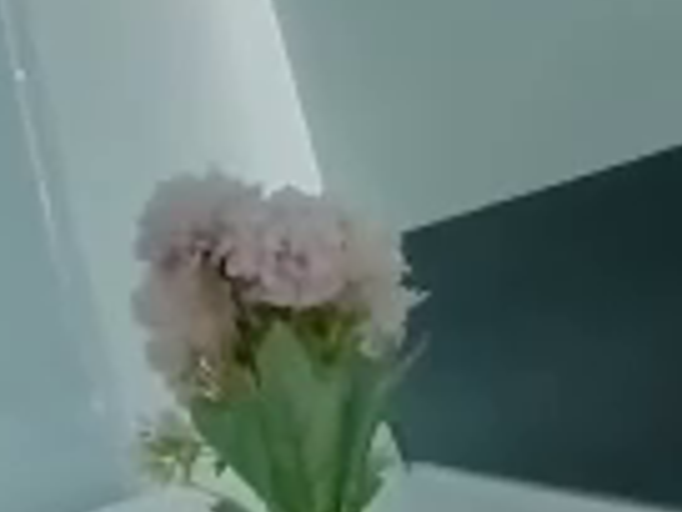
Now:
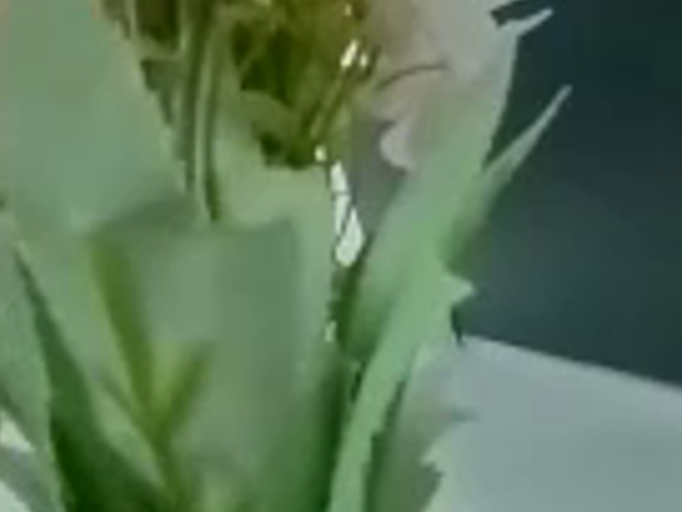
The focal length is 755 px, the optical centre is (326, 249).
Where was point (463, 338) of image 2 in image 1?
[405, 465]
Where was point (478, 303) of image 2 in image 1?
[407, 432]
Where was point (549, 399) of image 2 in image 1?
[457, 500]
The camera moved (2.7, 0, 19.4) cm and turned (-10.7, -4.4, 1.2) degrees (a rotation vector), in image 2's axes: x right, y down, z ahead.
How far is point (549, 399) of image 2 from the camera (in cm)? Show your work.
Same point in image 1: (457, 500)
Lens distortion: too large to triangulate
Depth ≈ 48.5 cm
